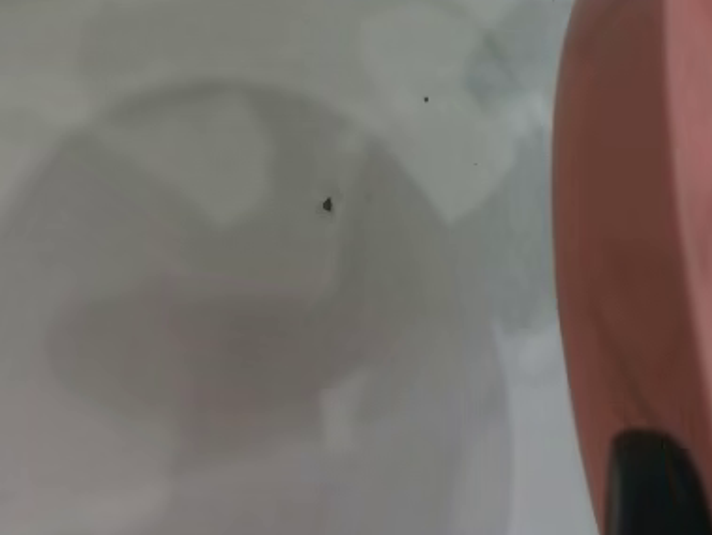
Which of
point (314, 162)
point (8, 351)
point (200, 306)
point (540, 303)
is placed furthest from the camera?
point (540, 303)

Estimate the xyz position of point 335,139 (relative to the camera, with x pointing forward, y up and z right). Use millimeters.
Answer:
(371, 41, -7)

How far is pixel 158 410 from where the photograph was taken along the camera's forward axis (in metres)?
0.312

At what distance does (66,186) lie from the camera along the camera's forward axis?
0.307m

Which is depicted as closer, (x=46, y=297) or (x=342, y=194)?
(x=46, y=297)

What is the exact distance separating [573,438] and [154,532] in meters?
0.177

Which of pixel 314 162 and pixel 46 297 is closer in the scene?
pixel 46 297

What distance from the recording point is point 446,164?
40.4cm

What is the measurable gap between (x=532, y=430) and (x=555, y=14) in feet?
0.565

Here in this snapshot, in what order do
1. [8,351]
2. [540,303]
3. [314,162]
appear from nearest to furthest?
[8,351], [314,162], [540,303]

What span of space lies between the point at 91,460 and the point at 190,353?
0.041m

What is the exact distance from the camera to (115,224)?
314 mm

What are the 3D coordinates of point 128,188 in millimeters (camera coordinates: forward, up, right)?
(318, 22, -62)

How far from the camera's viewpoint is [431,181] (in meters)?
0.397

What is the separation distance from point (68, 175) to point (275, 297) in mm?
70

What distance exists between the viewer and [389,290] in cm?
37.5

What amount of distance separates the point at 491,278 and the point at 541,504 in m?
0.082

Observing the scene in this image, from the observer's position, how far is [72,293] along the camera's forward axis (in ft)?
0.989

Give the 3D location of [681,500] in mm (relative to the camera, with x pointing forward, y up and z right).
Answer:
(108, -22, 31)

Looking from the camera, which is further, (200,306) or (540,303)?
(540,303)

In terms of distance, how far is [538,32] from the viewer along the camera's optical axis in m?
0.454

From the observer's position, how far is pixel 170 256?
0.323 metres

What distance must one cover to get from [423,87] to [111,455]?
175 mm
